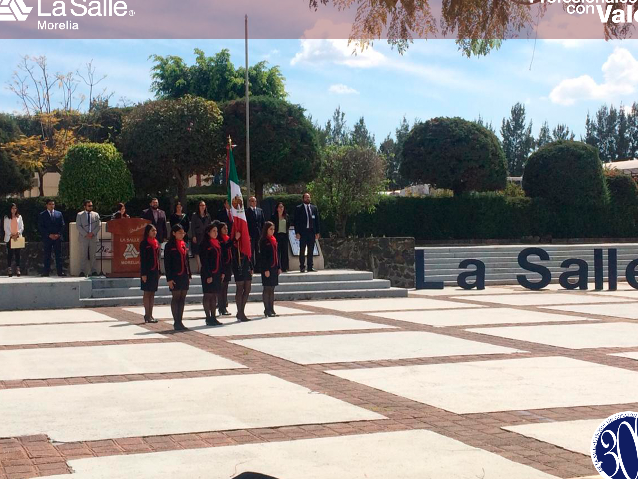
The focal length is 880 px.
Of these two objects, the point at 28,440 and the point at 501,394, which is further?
the point at 501,394

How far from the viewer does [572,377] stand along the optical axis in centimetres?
897

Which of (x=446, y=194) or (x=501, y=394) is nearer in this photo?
(x=501, y=394)

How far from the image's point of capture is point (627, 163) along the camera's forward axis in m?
60.0

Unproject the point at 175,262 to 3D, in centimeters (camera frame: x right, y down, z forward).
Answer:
(-219, 34, 1338)

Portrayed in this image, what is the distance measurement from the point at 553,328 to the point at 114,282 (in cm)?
970

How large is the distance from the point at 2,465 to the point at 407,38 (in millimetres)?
3839

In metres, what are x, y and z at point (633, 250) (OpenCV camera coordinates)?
(10.27, 0.35, 28.56)

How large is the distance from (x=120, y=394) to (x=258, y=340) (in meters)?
3.99

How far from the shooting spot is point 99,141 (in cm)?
3965

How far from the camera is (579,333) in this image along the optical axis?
12.8m

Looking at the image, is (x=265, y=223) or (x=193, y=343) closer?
(x=193, y=343)

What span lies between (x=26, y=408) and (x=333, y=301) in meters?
11.7

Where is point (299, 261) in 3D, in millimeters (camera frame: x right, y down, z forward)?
(-497, 550, 21962)

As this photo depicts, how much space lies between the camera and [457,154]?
115ft

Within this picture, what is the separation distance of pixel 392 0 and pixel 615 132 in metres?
69.1

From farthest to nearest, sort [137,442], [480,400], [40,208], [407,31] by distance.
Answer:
[40,208]
[480,400]
[137,442]
[407,31]

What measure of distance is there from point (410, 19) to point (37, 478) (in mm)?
3662

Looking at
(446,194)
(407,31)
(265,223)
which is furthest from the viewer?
(446,194)

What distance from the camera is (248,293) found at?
15422 millimetres

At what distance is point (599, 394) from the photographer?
8045mm

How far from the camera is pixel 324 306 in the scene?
57.9 feet

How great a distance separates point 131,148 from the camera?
3034cm
